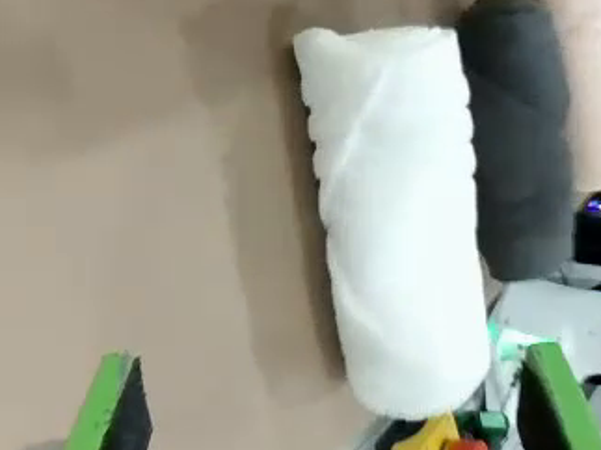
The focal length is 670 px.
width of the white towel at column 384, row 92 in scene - 3.2 inches
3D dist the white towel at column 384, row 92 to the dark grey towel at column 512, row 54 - 6.8 inches
